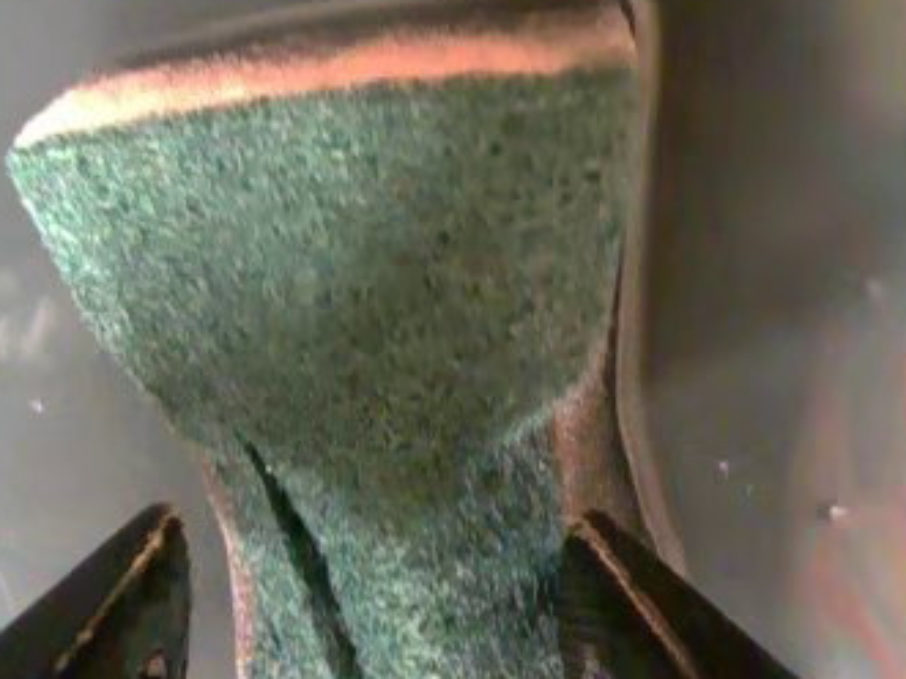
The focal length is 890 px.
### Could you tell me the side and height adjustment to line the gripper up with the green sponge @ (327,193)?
0.3 cm left, 4.4 cm up

